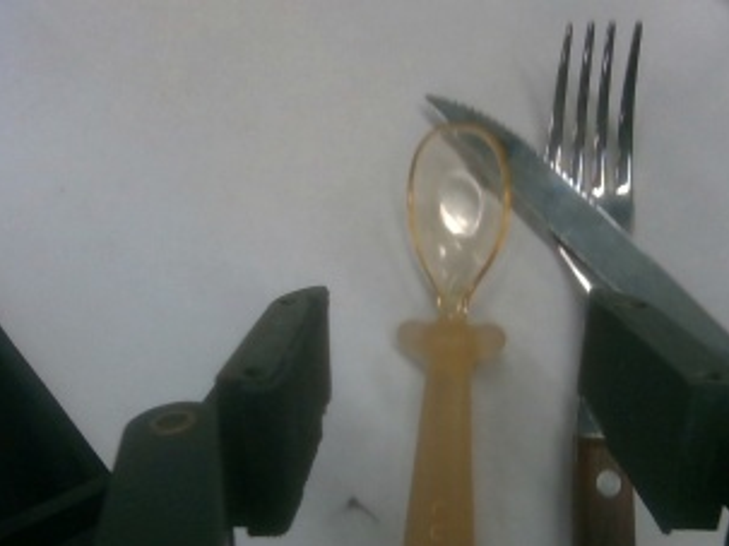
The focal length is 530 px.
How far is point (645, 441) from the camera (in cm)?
7.6
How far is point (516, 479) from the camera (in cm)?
13.4
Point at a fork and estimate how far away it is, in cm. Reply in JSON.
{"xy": [602, 499], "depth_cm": 12.2}
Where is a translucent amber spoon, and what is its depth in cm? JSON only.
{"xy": [460, 198], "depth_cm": 14.8}
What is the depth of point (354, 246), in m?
0.148
